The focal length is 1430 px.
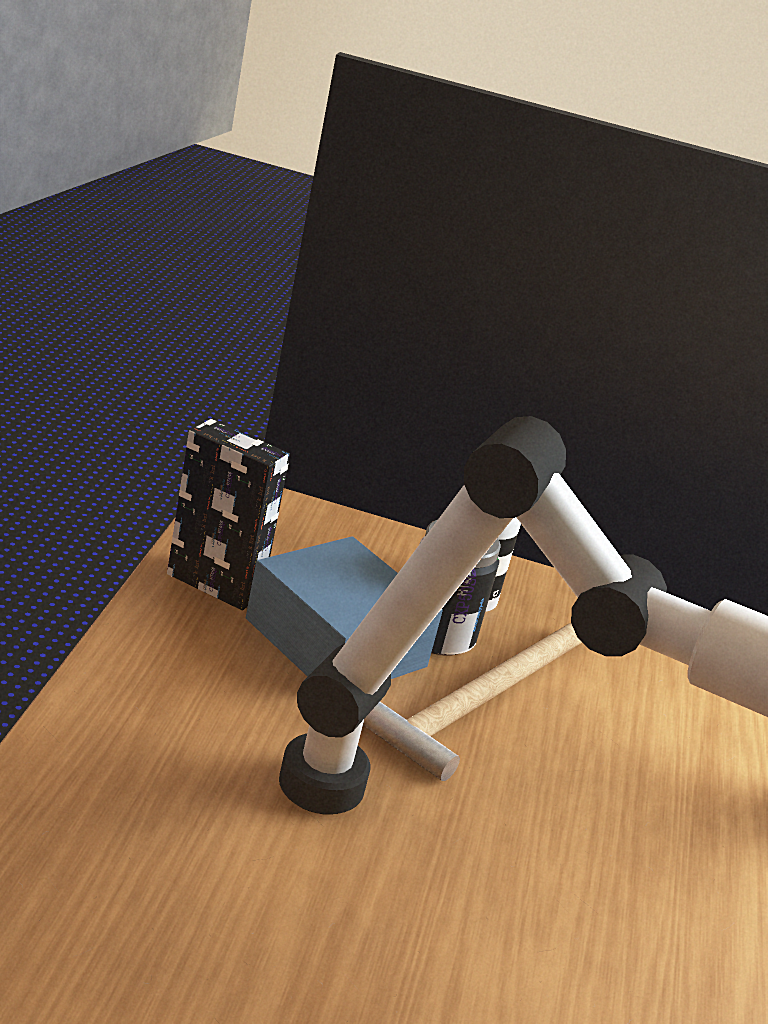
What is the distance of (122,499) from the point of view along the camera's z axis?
3.409m

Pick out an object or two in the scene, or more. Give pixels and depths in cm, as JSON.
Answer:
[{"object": "hammer", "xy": [461, 704], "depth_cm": 136.5}]

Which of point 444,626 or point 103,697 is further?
point 444,626

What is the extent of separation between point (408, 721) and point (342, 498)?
0.759 meters

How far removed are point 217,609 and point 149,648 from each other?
10.3 centimetres

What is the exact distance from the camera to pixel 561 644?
1.493 metres

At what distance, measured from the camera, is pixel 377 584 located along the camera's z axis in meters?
1.425

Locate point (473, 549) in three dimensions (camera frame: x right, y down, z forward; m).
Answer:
(0.067, 0.028, 1.077)

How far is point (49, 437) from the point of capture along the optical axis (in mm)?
3597

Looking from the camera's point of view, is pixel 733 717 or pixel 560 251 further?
pixel 560 251

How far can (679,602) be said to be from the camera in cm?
107.0

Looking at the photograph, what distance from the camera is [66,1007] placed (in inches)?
39.34

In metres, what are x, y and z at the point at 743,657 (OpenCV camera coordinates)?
(0.258, 0.104, 1.025)

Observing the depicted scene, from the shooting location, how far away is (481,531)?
1065 mm

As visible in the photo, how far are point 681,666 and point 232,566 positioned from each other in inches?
19.56

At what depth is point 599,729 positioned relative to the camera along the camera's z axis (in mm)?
1414

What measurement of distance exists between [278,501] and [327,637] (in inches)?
6.37

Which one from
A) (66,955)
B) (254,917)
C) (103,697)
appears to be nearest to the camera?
(66,955)
